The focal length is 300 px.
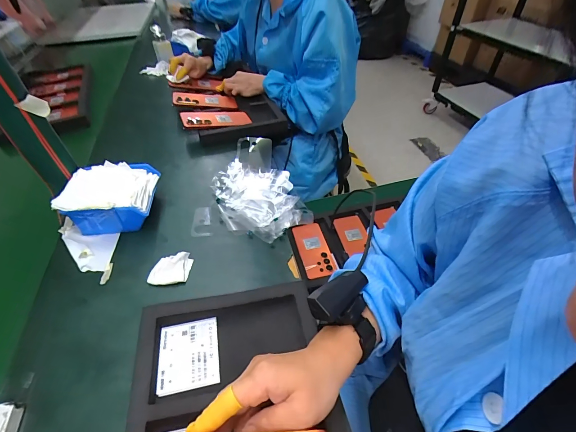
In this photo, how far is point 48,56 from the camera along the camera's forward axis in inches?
44.55

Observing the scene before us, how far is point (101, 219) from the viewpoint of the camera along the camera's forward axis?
0.48 metres

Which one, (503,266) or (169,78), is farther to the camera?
(169,78)

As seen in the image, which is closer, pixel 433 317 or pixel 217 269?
pixel 433 317

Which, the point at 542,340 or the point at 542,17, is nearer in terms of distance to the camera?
the point at 542,340

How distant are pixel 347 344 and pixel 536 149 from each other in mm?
234

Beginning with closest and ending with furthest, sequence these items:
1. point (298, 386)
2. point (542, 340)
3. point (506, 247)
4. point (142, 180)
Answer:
point (542, 340)
point (506, 247)
point (298, 386)
point (142, 180)

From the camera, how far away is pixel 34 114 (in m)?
0.41

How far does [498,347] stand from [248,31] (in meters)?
0.86

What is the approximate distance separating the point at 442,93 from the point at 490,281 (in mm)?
1828

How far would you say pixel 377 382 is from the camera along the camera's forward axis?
0.42 meters

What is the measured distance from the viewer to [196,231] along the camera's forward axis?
1.708 feet

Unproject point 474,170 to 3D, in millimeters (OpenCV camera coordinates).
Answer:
(145, -35, 231)

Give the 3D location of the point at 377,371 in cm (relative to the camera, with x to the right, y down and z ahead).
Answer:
(12.6, 21.9, 41.5)

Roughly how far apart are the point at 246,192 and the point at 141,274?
0.752ft

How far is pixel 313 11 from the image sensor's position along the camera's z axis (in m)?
0.53

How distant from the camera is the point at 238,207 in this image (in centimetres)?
54.7

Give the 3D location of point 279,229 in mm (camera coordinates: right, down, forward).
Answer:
(-14, 23, 514)

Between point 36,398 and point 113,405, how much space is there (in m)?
0.09

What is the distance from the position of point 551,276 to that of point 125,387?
420 millimetres

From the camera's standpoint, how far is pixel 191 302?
0.39 metres

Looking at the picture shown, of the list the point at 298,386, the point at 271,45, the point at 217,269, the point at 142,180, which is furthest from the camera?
the point at 271,45

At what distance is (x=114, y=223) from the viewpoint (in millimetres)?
487
